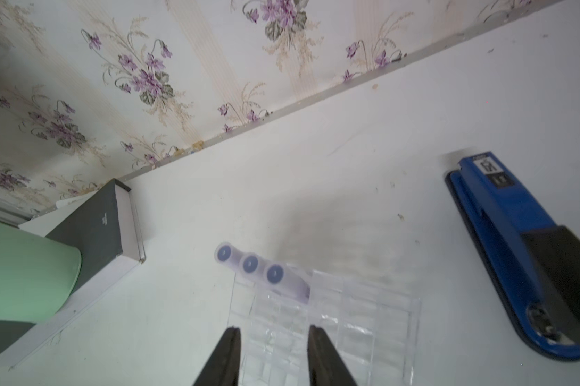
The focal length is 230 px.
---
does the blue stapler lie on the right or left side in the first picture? right
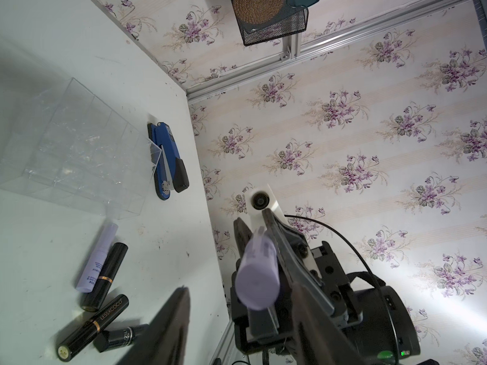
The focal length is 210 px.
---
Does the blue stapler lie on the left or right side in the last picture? left
